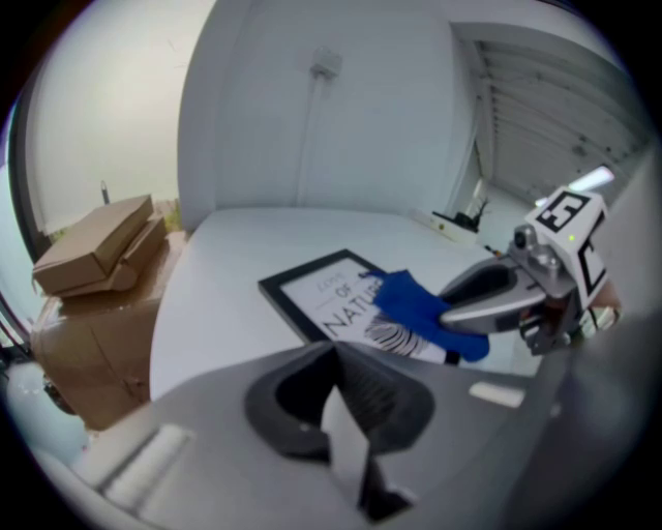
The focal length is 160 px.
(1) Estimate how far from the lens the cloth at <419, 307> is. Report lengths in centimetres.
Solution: Around 13.8 cm.
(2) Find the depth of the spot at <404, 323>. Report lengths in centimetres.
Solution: Around 13.9 cm.
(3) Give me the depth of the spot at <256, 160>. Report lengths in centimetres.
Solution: Around 35.7 cm.
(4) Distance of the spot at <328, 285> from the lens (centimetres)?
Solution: Around 17.9 cm.
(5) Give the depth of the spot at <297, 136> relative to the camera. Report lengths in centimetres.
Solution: Around 38.0 cm.
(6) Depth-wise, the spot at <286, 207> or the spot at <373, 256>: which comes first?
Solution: The spot at <373, 256>.
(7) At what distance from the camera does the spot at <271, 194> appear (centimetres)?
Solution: Around 43.6 cm.
